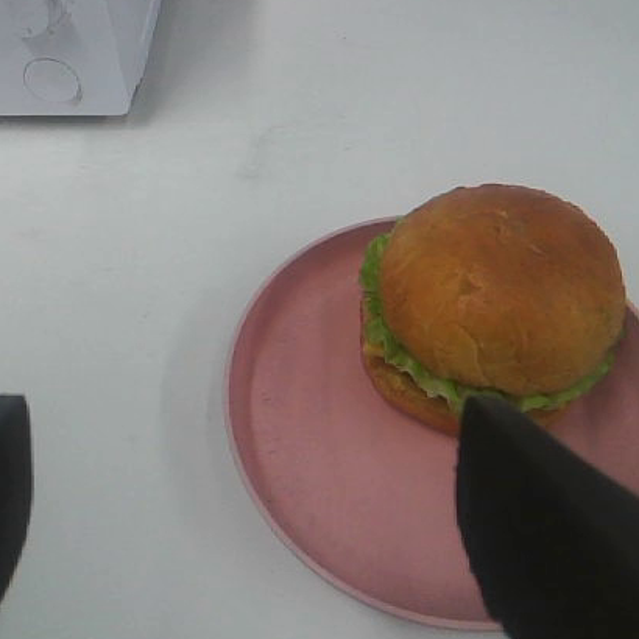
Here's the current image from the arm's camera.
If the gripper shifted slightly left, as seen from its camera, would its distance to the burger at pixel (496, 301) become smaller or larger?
larger
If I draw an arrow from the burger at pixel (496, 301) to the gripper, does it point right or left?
left
